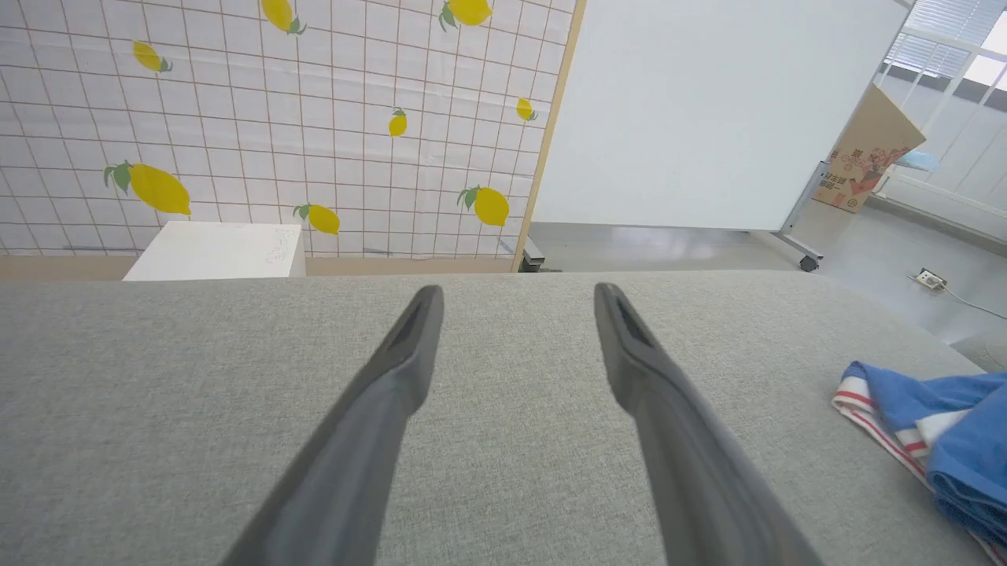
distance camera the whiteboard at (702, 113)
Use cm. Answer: Around 108.9 cm.
